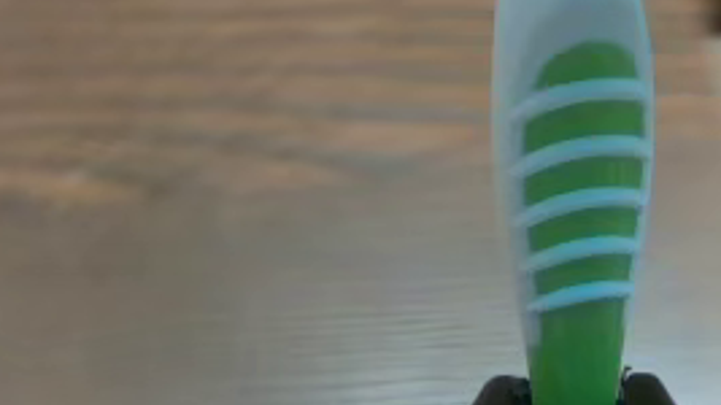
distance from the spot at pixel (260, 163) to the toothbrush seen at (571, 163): 26.9 centimeters
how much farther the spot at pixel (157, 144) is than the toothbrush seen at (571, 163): 26.9 centimeters
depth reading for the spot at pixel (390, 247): 33.0 centimeters
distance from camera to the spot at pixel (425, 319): 33.1 centimeters
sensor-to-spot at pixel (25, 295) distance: 35.4 centimeters
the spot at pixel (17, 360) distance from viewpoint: 35.8 centimeters
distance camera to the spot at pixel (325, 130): 32.8 centimeters
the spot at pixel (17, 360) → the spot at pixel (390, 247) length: 14.0 centimeters
